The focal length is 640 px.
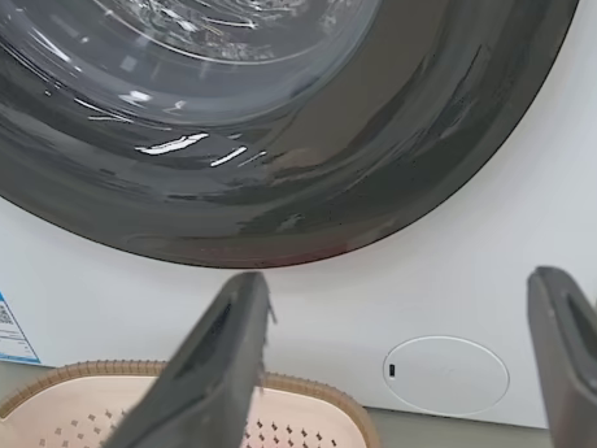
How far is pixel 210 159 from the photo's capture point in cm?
42.9

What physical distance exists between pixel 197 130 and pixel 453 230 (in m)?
0.185

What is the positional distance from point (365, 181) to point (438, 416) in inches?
12.01

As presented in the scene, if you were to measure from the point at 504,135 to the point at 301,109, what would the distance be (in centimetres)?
12.1

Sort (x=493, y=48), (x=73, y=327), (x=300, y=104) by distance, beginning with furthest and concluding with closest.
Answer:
1. (x=73, y=327)
2. (x=300, y=104)
3. (x=493, y=48)

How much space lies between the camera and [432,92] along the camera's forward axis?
1.119 feet

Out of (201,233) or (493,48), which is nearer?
(493,48)

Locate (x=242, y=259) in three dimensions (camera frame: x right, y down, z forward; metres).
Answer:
(-0.038, 0.024, 0.461)

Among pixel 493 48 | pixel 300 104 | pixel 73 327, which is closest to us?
pixel 493 48

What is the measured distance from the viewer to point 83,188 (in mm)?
466

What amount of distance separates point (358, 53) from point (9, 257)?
38.6cm

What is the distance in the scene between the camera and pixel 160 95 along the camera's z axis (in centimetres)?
43.6

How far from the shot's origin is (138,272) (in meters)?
0.552

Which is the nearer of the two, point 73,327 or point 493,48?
point 493,48

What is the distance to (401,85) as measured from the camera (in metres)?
0.347

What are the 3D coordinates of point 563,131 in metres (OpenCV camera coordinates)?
(0.160, -0.055, 0.366)

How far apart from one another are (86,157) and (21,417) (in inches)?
7.93

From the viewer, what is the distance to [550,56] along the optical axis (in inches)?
11.83

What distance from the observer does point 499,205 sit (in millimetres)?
412

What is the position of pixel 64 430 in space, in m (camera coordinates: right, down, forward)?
(-0.179, 0.159, 0.533)

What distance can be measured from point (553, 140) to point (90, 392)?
392mm

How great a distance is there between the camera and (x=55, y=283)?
59.3 centimetres

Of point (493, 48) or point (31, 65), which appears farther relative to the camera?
point (31, 65)
